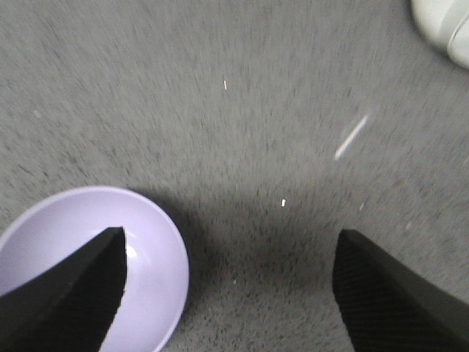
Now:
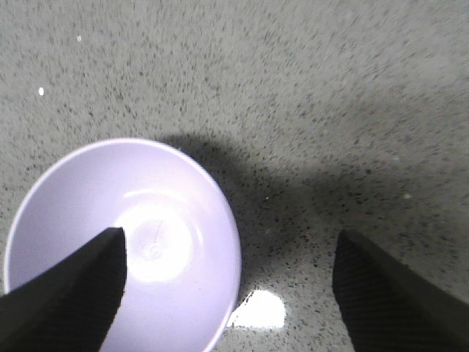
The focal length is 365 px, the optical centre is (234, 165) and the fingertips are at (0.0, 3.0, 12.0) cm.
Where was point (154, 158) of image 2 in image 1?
[113, 203]
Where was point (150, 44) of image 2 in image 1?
[101, 121]
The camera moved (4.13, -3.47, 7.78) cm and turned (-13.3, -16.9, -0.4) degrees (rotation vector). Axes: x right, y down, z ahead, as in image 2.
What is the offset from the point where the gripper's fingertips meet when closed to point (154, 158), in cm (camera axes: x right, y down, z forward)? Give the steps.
In image 1: (113, 203)
Lens distortion: small
Corrected for the turn = (113, 203) rotated by (13.3, 16.9, 0.4) degrees = (225, 117)
Disparity in x = 225 − 154 = 71 px
Pixels from centre = 225 − 234 = -9 px
Depth = (focal length × move right − pixels from centre × move ahead) ÷ disparity = (365 × 4.13 − (-9) × 7.78) ÷ 71 = (1507.45 − (-70.02)) ÷ 71 = 1577.47 ÷ 71 = 22.2 cm
Right of the camera = (x − centre x) × depth ÷ focal length = (154 − 234) × 22.2 ÷ 365 = -4.9 cm
Down from the camera = (y − centre y) × depth ÷ focal length = (158 − 165) × 22.2 ÷ 365 = -0.4 cm
Offset = (right, down, depth) − fingertips = (-4.9, -0.4, 22.2) − (0.0, 3.0, 12.0) = (-4.9, -3.4, 10.2) cm
Between the fingers? no
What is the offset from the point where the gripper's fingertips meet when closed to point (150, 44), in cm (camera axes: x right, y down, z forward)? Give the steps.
In image 1: (101, 121)
Lens distortion: small
Corrected for the turn = (101, 121) rotated by (13.3, 16.9, 0.4) degrees = (211, 35)
Disparity in x = 211 − 150 = 61 px
Pixels from centre = 211 − 234 = -23 px
Depth = (focal length × move right − pixels from centre × move ahead) ÷ disparity = (365 × 4.13 − (-23) × 7.78) ÷ 61 = (1507.45 − (-178.94)) ÷ 61 = 1686.39 ÷ 61 = 27.6 cm
Right of the camera = (x − centre x) × depth ÷ focal length = (150 − 234) × 27.6 ÷ 365 = -6.4 cm
Down from the camera = (y − centre y) × depth ÷ focal length = (44 − 165) × 27.6 ÷ 365 = -9.1 cm
Offset = (right, down, depth) − fingertips = (-6.4, -9.1, 27.6) − (0.0, 3.0, 12.0) = (-6.4, -12.1, 15.6) cm
Between the fingers? no
